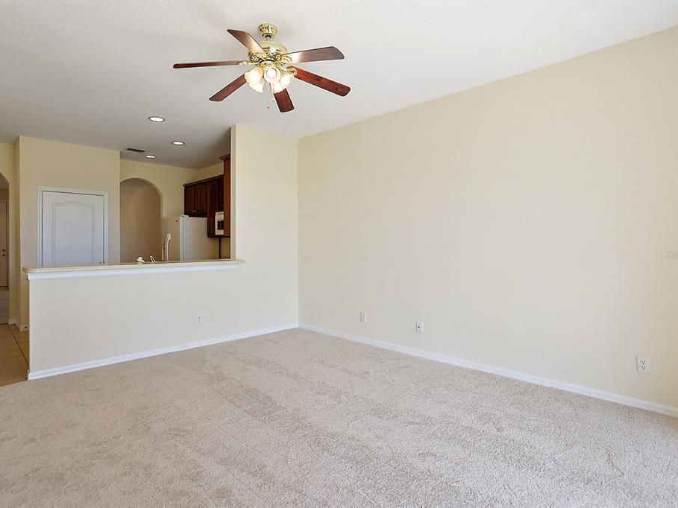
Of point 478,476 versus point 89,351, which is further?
point 89,351

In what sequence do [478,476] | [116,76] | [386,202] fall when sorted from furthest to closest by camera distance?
1. [386,202]
2. [116,76]
3. [478,476]

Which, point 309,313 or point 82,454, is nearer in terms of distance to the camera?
point 82,454

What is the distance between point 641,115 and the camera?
9.32 feet

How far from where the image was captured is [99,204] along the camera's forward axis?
583cm

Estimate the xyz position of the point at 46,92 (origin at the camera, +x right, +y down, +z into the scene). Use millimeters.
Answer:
(-2743, -1514, 3580)

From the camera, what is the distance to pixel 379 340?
4.54 metres

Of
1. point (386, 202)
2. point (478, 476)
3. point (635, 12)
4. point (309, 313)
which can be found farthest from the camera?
point (309, 313)

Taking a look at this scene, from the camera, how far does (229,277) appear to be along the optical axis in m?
4.75

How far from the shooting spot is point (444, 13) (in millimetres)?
2432

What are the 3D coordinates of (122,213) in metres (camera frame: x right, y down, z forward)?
(-4.76, -0.89, 8.45)

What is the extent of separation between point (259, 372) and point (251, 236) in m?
1.96

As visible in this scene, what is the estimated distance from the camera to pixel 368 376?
3495 millimetres

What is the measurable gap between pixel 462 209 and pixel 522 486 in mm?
2453

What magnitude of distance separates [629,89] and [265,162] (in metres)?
3.77

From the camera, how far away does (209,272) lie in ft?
15.0

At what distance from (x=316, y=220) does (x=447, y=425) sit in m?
3.24

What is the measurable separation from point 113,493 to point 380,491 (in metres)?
1.28

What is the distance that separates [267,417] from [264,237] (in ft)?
9.26

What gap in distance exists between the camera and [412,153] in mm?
4175

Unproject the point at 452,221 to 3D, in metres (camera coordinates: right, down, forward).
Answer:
(1.11, -0.32, 3.87)

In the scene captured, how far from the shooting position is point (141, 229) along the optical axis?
326 inches

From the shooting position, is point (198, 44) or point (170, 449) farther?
point (198, 44)
